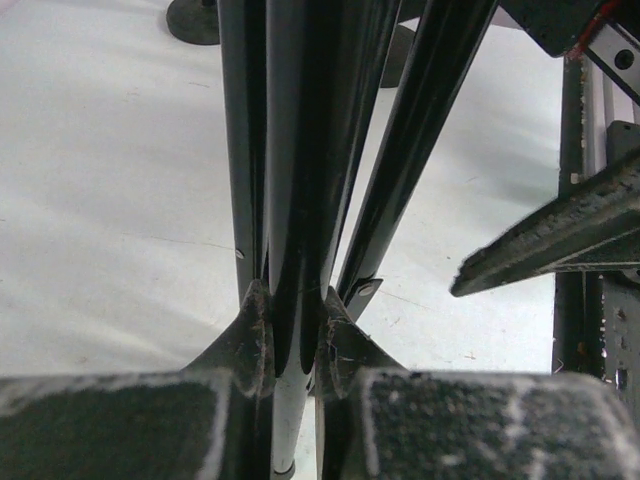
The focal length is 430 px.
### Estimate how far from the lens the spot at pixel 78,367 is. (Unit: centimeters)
29.8 centimeters

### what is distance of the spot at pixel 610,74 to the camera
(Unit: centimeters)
13.5 centimeters

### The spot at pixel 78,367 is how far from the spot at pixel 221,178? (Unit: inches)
7.7 inches

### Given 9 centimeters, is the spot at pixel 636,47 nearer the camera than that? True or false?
false

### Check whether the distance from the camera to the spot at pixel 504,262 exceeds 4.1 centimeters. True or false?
true

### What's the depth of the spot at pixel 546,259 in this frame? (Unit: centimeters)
9.2 centimeters

